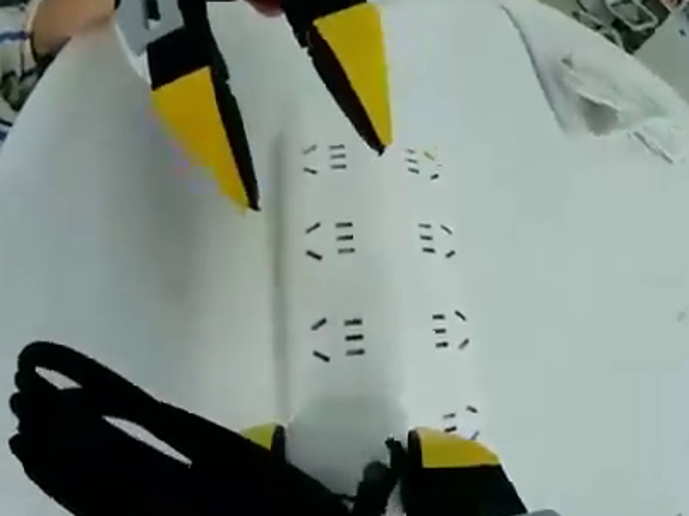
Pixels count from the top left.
1. Looking at this photo, what's the depth of the desk at column 611, row 312?
about 21.8 centimetres
2. At what distance from the camera does the point at column 211, row 366 appear?
about 16.6 centimetres
3. I'd like the distance from the camera to the point at column 583, row 513.
about 16.3 centimetres
4. What distance is the point at column 575, row 503 from the camera at?
about 16.5 centimetres
5. What distance is the point at column 57, row 302 from the camera at?
about 15.9 centimetres
6. The point at column 575, row 503 from the desk at column 611, row 312, distance?
about 14.3 centimetres
7. What's the distance to the point at column 328, row 330 from the camera position?
about 16.9 centimetres
